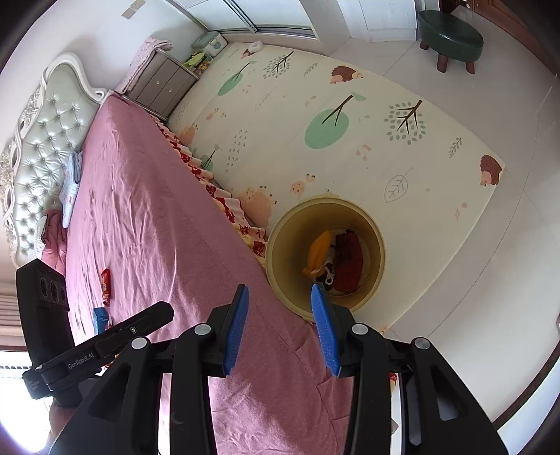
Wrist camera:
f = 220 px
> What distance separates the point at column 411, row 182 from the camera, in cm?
Around 62.7 cm.
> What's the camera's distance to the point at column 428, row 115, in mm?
Around 592 mm.
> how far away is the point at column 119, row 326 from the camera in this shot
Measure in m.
Around 0.116 m.
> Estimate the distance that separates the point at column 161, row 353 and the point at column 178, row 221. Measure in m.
Around 0.385 m.
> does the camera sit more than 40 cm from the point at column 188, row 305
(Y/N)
N.
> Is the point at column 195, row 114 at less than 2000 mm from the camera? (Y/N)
Y.
